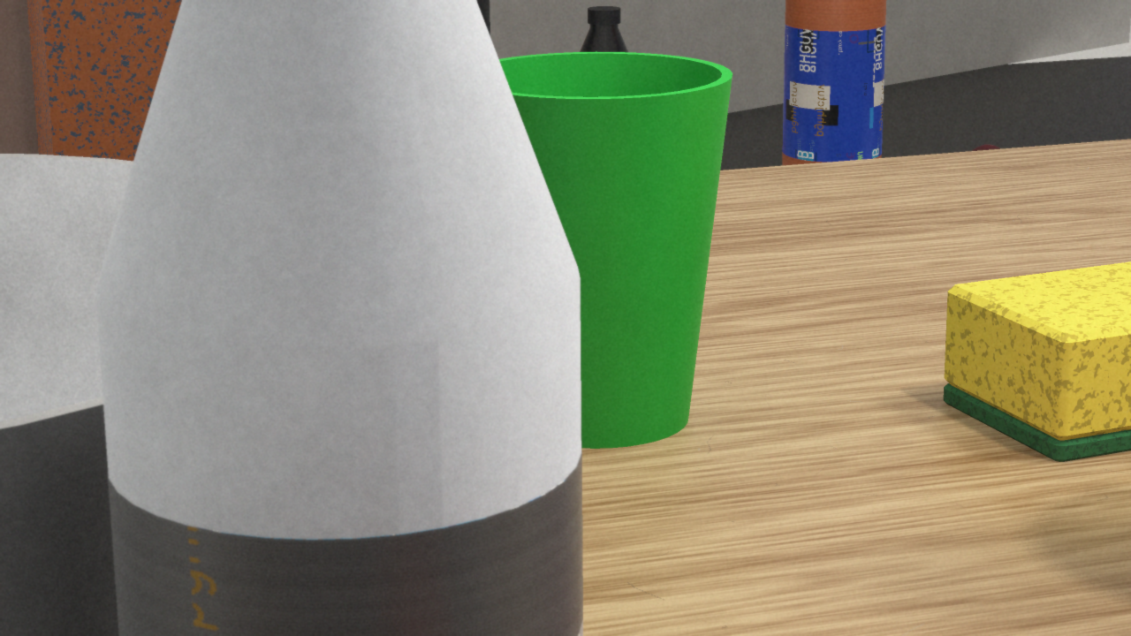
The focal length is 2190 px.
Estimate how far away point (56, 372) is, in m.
0.47
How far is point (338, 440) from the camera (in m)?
0.25
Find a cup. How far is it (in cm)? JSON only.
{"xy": [631, 220], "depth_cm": 59.8}
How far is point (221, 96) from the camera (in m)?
0.25
